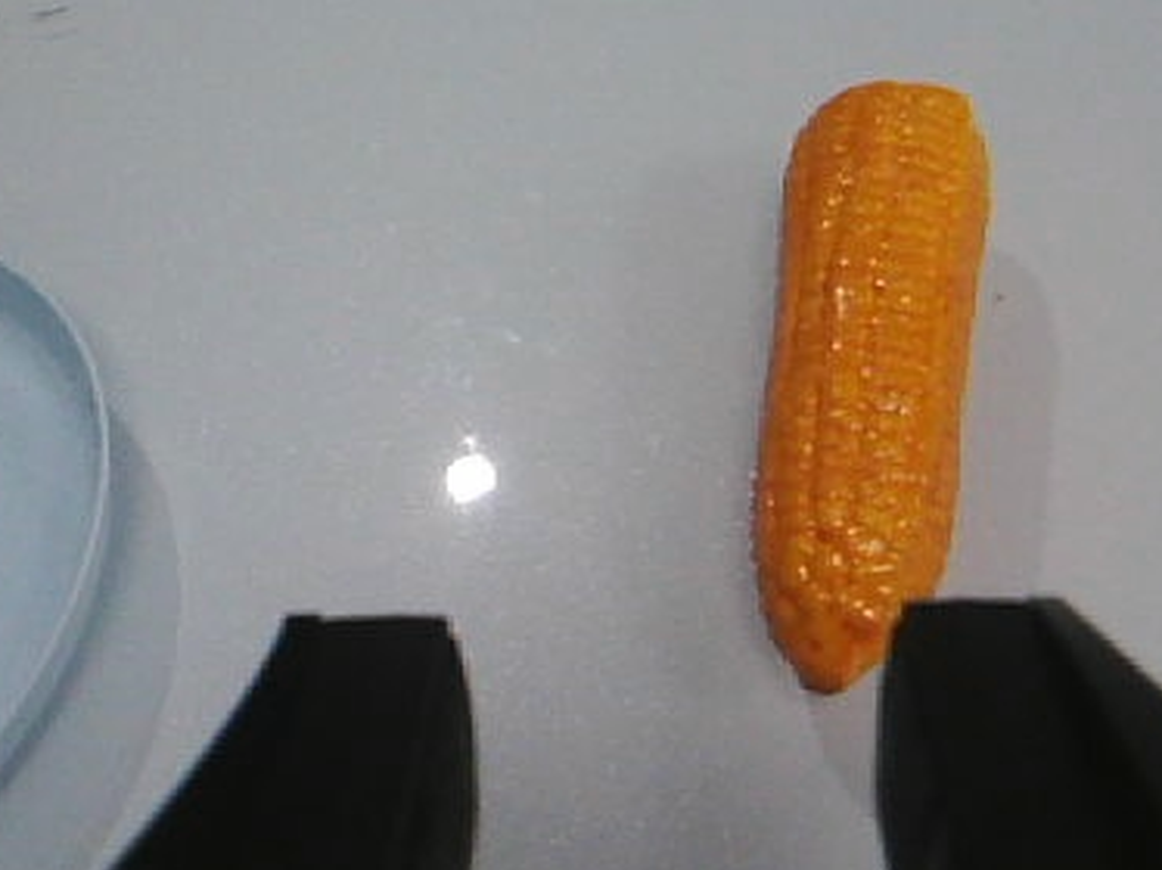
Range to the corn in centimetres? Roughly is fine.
32 cm

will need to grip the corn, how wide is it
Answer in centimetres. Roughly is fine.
4 cm

